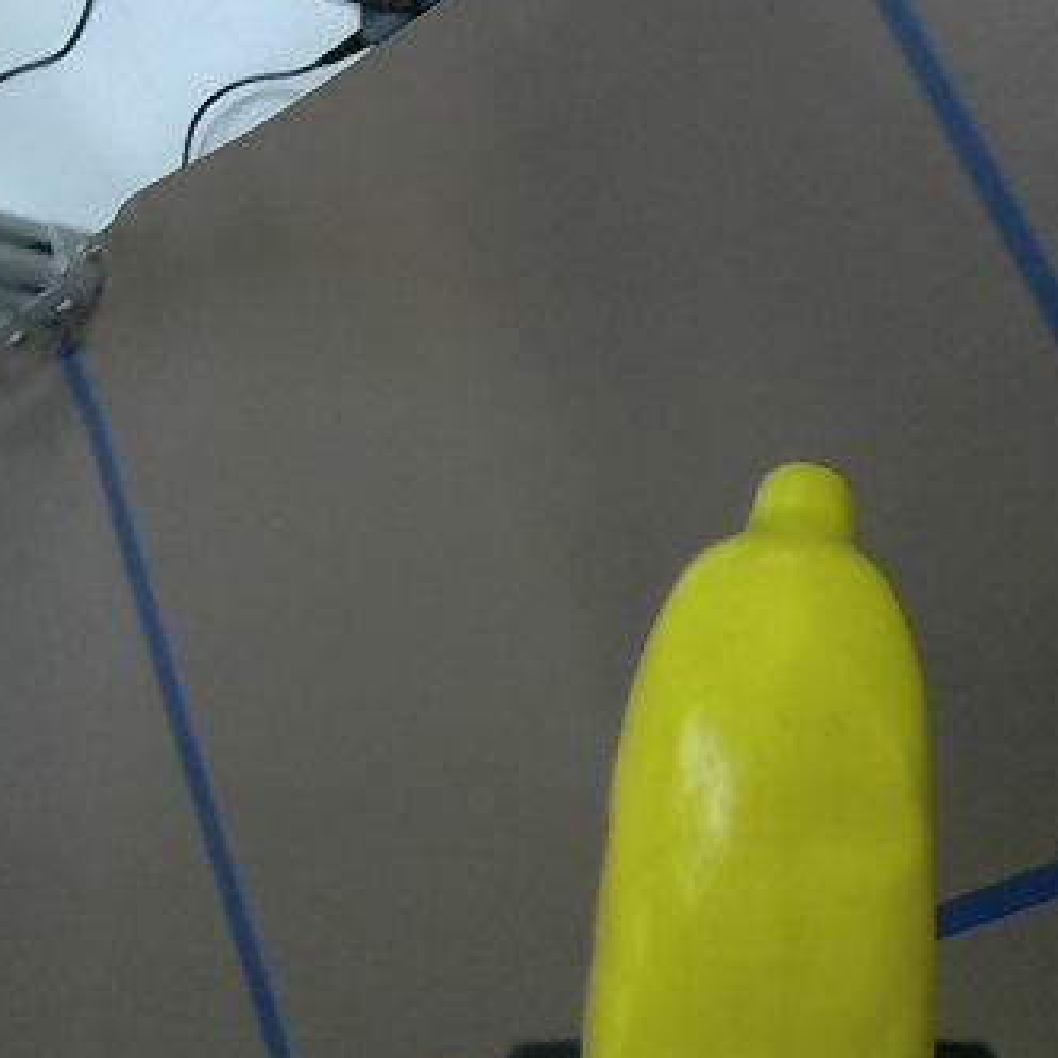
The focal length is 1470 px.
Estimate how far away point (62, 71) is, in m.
0.862
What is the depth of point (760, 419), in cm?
52.7
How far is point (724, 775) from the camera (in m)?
0.128
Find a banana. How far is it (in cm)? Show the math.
Pixel: (766, 884)
Opposite edges: (613, 779), (925, 779)
Apparent span = 925 - 613 = 312 px
True span: about 2.8 cm
Depth = focal length * true span / apparent span = 1470 * 2.8 / 312 = 13.2 cm
